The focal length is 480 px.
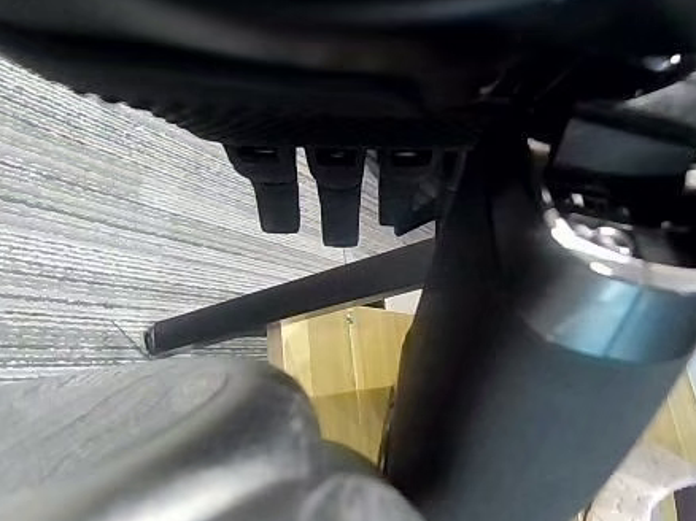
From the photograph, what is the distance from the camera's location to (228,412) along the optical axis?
0.478 feet

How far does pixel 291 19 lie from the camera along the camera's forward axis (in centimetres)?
5.0

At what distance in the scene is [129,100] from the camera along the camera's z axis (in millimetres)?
67

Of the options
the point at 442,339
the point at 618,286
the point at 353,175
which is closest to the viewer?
the point at 618,286

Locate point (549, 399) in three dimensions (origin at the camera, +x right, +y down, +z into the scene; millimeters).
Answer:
(26, 18, 60)

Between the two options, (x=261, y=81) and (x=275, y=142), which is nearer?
(x=261, y=81)

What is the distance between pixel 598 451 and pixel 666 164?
4.0cm

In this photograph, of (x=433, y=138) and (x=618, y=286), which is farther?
(x=433, y=138)

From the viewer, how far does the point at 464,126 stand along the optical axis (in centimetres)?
7.0

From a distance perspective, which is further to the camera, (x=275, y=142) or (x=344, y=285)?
(x=344, y=285)

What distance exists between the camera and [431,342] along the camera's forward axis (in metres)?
0.074

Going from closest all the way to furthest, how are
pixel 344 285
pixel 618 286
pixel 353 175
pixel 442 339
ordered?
pixel 618 286 → pixel 442 339 → pixel 353 175 → pixel 344 285

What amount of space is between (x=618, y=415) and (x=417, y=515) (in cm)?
4.5

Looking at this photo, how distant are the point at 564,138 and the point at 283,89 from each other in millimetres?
36

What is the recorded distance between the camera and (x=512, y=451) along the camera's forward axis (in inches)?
2.67

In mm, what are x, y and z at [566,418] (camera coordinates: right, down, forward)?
(28, 21, 61)

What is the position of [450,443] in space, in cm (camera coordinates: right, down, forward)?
(1.6, 2.8, 7.4)

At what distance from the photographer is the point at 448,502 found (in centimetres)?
7.9

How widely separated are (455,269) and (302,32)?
3.7 centimetres

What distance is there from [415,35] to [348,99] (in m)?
0.015

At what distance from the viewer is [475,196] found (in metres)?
0.065

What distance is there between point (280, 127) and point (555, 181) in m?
0.043

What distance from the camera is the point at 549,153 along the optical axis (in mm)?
61
